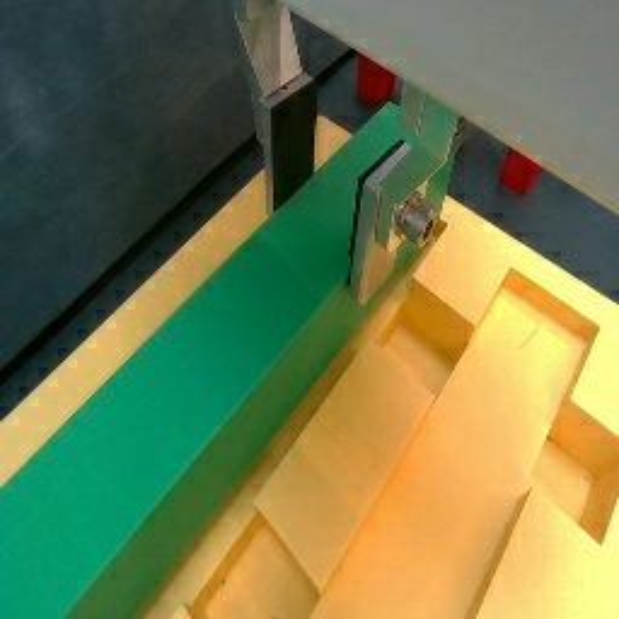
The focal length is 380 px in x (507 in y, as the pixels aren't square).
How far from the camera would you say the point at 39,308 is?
About 23.5 centimeters.

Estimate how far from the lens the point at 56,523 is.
9.7 centimeters or so.

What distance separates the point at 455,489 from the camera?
Estimated at 14.4 centimeters.

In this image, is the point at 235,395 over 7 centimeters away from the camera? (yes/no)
Yes

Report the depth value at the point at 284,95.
Its depth is about 12.3 centimeters.

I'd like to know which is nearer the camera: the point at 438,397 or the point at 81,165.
the point at 438,397

